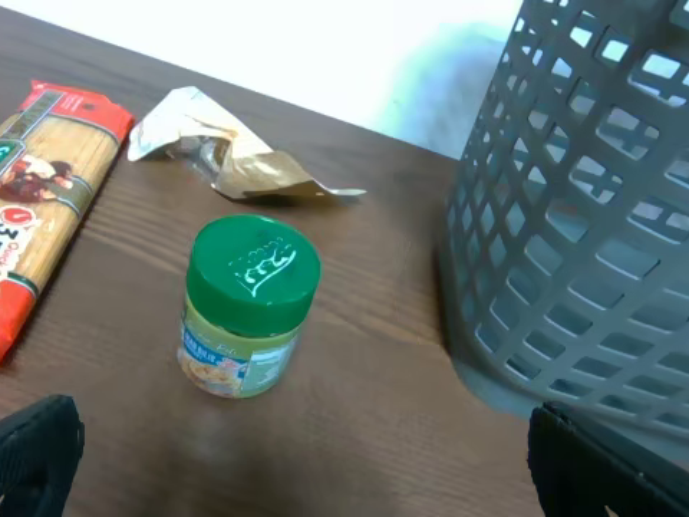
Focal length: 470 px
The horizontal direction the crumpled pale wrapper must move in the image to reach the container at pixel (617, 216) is right.
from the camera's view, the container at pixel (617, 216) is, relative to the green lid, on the right.
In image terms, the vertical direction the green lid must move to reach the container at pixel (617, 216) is up.
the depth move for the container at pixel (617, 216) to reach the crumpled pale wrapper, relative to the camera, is farther
